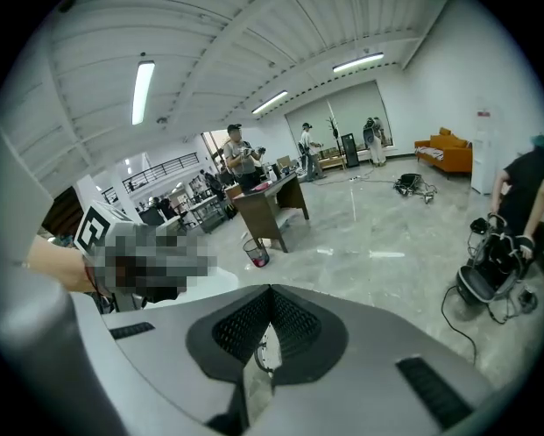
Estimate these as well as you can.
3D distance between pixel column 284, row 266 and pixel column 196, row 209 = 2.57 m
foreground pick, pixel column 327, row 208 vs pixel column 250, row 194 = pixel column 250, row 194
pixel column 345, row 154 camera range = 3.68 m
pixel column 284, row 266 distance from lens = 1.31 m
pixel column 323, row 204 to pixel column 229, row 221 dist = 2.48 m
pixel column 323, row 204 camera depth = 2.19 m
pixel column 196, row 209 z distance from camera = 2.87 m
depth reading for pixel column 229, row 221 = 3.51 m
